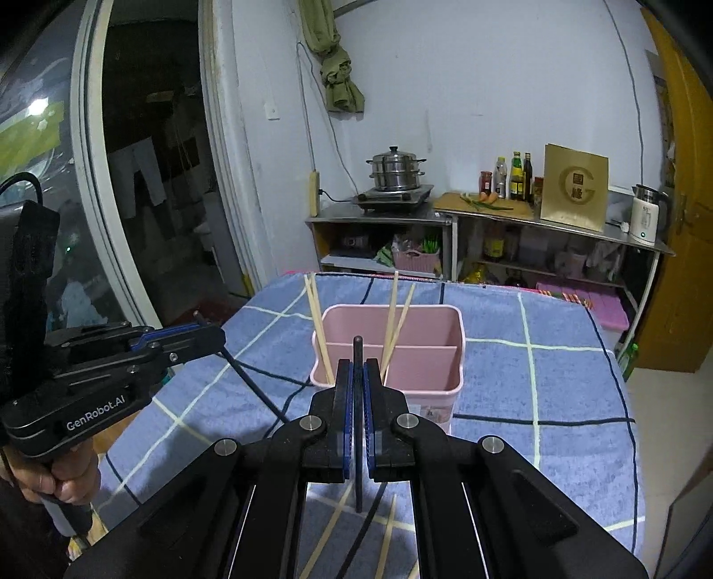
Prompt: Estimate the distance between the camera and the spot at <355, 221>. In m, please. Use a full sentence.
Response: The range from the camera to the spot at <355, 221> is 1.3 metres.

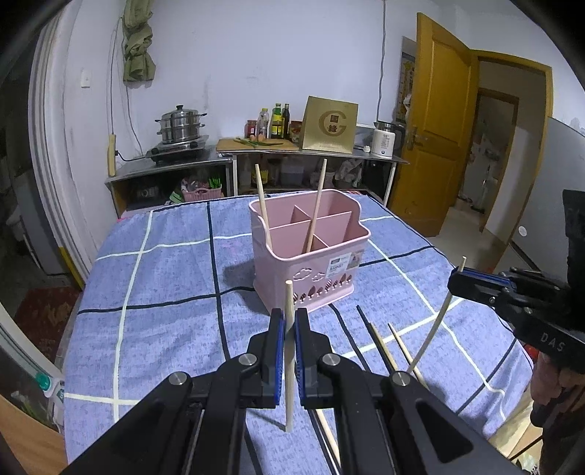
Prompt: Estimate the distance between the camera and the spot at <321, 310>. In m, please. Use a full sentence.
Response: The range from the camera to the spot at <321, 310> is 0.3 metres.

